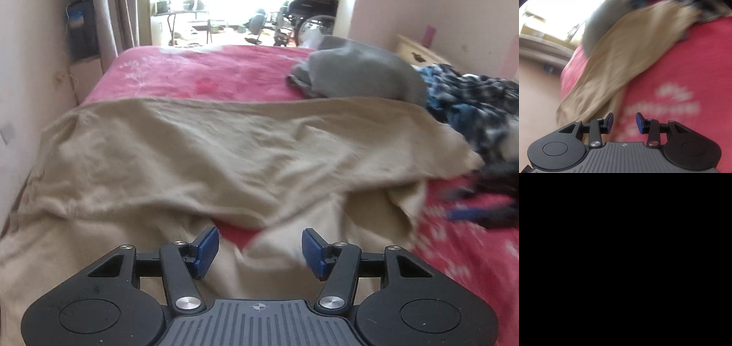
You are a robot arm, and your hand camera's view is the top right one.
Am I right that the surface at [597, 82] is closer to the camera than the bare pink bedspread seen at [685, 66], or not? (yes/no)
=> no
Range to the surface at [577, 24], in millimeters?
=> ~1508 mm
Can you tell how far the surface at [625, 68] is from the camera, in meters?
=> ~0.234 m
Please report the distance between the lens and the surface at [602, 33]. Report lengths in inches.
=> ~10.3 in
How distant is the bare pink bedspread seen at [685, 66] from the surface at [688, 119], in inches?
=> ~3.6 in
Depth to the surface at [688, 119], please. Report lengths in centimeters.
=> ~12.7 cm
